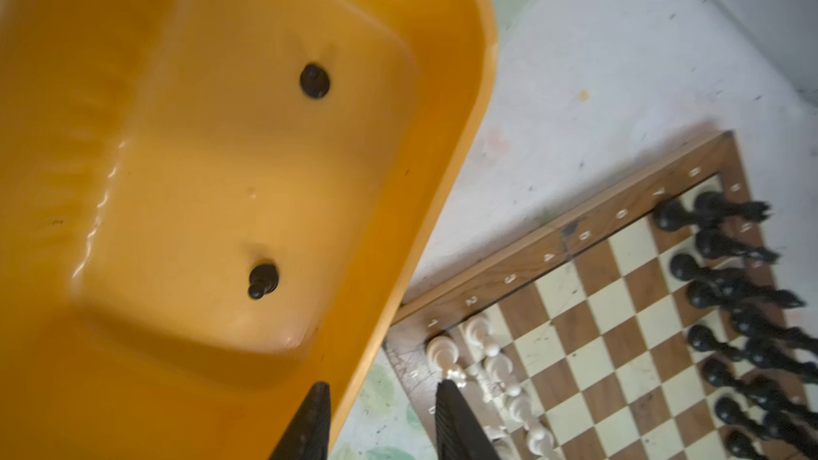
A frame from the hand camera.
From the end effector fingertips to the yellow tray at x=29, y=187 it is 17.0 cm.
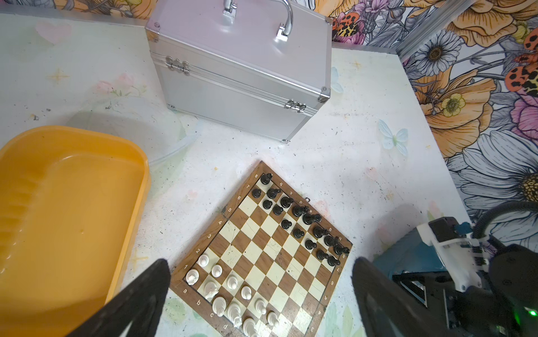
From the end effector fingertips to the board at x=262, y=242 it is 24.5 cm.
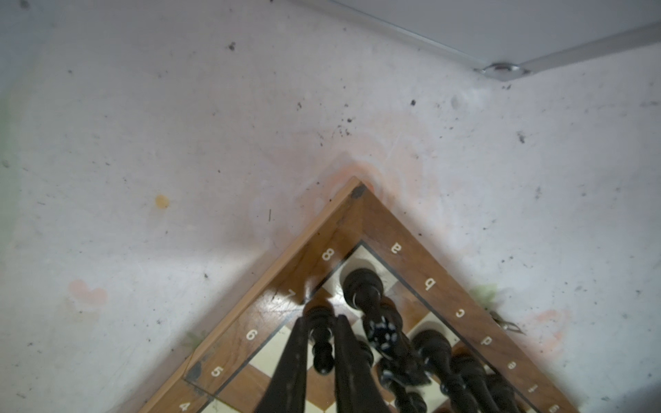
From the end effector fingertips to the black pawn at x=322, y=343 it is 0.4 cm.
